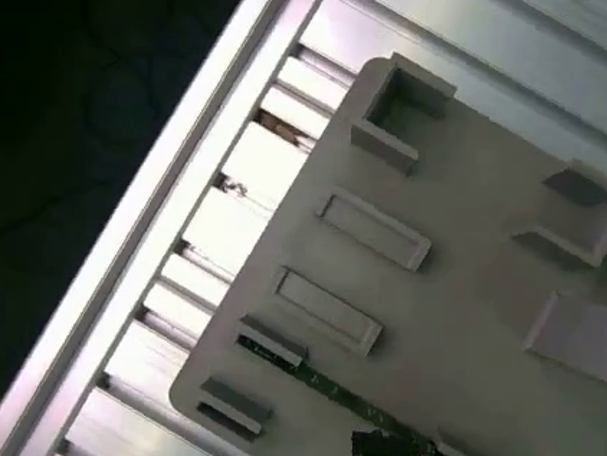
Depth estimate for the grey fixture plate seen at [466, 320], please. Answer: Roughly 27.9 centimeters from the viewpoint.
Farther one, the point at [242, 69] or the point at [589, 239]? Answer: The point at [242, 69] is further away.
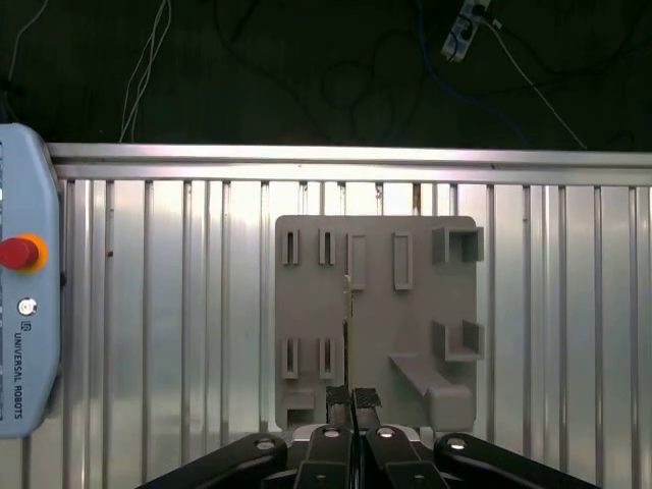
Depth estimate for the grey fixture seen at [377, 336], please. Answer: Roughly 41.2 centimeters from the viewpoint.
Farther one, the point at [193, 206] or the point at [251, 61]? Answer: The point at [251, 61] is further away.
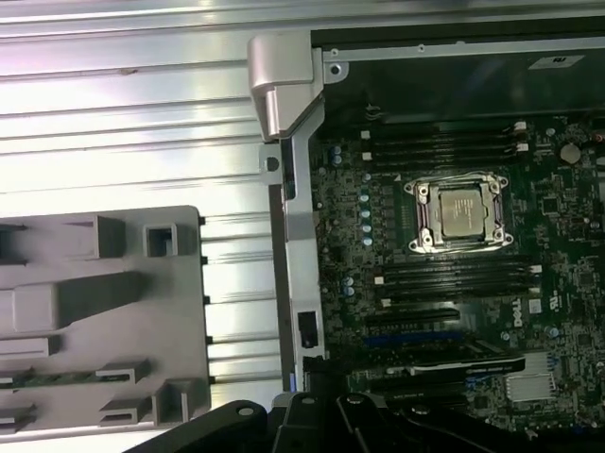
Depth estimate for the grey fixture seen at [179, 311], please. Answer: Roughly 36.5 centimeters from the viewpoint.
